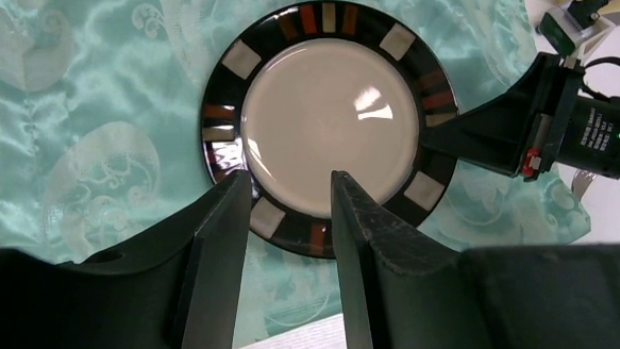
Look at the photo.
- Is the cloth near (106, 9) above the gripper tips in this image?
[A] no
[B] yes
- [B] yes
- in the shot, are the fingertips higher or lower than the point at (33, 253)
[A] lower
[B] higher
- [B] higher
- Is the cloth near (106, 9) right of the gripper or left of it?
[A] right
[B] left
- [B] left
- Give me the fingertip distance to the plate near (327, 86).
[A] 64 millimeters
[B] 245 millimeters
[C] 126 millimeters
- [B] 245 millimeters
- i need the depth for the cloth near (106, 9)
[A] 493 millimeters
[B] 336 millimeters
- [B] 336 millimeters
